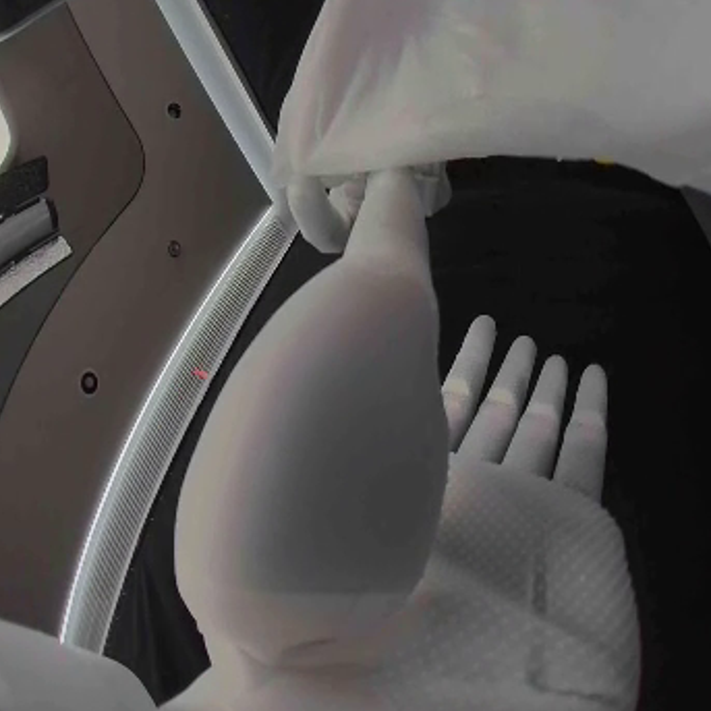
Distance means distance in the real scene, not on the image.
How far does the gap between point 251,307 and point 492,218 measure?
44.71 inches

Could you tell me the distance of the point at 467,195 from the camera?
3.125ft

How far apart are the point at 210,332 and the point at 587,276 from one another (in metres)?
1.442

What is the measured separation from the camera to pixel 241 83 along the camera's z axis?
1.187 metres

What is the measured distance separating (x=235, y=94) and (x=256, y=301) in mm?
919

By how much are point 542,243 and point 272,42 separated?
1.401m

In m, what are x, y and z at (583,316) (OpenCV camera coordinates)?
(0.541, -0.062, 0.532)

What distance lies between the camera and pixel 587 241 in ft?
1.943

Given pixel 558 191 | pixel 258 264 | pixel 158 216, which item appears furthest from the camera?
pixel 258 264

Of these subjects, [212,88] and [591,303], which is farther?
[212,88]

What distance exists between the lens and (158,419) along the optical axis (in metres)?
1.064

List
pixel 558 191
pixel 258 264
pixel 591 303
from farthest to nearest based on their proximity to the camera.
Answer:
pixel 258 264
pixel 558 191
pixel 591 303

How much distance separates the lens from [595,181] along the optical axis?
2.126 feet

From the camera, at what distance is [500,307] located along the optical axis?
67.8 cm

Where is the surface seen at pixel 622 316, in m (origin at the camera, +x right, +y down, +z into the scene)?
(0.647, -0.057, 0.490)

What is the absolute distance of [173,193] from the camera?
104.2 cm

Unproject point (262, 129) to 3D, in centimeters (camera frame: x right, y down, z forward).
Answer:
(-54.8, -98.8, 133.2)

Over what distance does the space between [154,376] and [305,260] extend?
819mm

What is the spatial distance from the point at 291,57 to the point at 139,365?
1312 mm

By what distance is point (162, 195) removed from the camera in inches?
39.59

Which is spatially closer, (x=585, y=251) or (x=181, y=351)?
(x=585, y=251)

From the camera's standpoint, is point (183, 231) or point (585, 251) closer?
point (585, 251)

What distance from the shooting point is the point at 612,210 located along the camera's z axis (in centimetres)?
58.4
